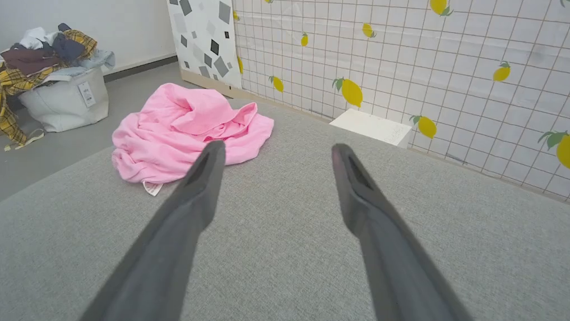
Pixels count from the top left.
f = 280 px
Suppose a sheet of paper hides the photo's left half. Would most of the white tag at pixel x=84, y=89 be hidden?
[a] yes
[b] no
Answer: a
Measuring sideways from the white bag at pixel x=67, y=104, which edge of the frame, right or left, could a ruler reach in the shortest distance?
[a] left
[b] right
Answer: a
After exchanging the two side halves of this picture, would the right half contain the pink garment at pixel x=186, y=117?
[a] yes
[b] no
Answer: a
